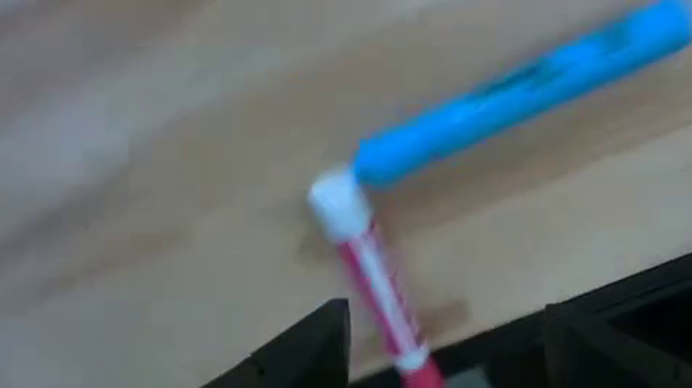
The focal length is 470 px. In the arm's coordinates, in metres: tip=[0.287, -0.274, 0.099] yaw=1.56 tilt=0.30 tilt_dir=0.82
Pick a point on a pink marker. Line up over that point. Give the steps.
Pink marker: at (340, 205)
Spot straight below the gripper: (387, 178)
Gap right in the picture ≈ -0.020 m
Gap up in the picture ≈ -0.003 m
Picture right, in the arm's axes = (cos(yaw), sin(yaw)) = (cos(1.56), sin(1.56)) = (0.011, 1.000)
Picture up, in the arm's axes = (-sin(yaw), cos(yaw)) = (-1.000, 0.011)
Move = gap right · picture right + gap up · picture up = -0.020 · (0.011, 1.000) + (-0.003) · (-1.000, 0.011) = (0.003, -0.020) m
Goal = tip + move = (0.287, -0.274) + (0.003, -0.020) = (0.290, -0.294) m
Distance to move = √(0.003² + (-0.020)²) = 0.02022 m
Already lined up (within 0.02 m)? 0.02022 ≥ 0.02, so no
